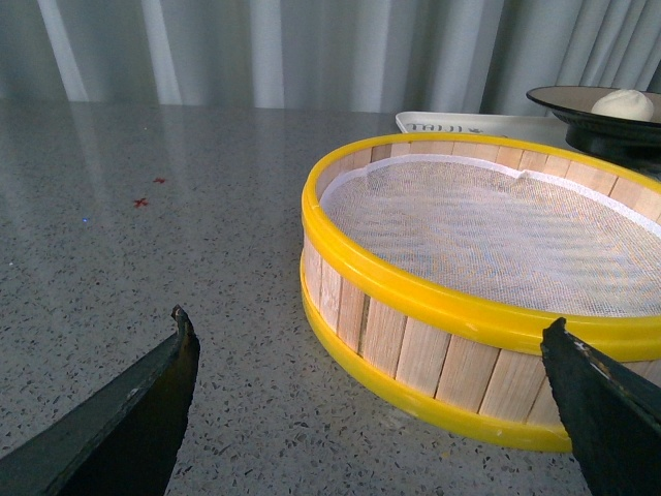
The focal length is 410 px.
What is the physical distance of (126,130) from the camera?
0.526 m

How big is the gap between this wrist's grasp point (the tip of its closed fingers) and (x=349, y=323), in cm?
8.7

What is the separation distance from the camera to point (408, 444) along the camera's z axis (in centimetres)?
17.1

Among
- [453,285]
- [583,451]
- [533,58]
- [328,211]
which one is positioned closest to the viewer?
[583,451]

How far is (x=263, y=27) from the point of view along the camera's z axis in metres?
0.586

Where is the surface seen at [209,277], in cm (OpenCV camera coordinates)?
(-7.8, 1.5, 26.4)

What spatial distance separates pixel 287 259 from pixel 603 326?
192 millimetres

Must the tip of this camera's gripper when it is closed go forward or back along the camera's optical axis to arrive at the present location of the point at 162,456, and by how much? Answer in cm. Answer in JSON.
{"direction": "back", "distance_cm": 1.9}

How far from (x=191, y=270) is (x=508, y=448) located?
0.206 meters

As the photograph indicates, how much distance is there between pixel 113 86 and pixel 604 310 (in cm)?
70.3

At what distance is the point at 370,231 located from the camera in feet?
0.872

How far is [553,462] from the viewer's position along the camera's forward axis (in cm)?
16.7

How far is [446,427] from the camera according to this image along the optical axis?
176 mm

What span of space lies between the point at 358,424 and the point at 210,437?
63mm

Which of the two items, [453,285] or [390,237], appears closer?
[453,285]

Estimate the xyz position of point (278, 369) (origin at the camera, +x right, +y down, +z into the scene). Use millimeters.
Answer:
(-25, 57, 202)

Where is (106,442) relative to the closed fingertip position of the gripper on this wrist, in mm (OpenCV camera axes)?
(-44, 8, -37)

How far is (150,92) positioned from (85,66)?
0.092 metres

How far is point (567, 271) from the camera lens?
0.237 meters

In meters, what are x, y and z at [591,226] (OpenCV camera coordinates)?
(0.180, -0.019, 0.282)

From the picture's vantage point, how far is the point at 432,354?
0.535ft

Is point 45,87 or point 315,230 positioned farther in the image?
point 45,87

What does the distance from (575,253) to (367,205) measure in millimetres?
137

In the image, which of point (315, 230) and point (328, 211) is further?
point (328, 211)

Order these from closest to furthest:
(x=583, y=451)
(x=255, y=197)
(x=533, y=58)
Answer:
(x=583, y=451) → (x=255, y=197) → (x=533, y=58)

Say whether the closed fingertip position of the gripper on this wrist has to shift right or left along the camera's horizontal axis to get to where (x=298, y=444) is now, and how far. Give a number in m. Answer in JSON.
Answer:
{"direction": "left", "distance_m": 0.022}

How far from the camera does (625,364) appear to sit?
0.476 ft
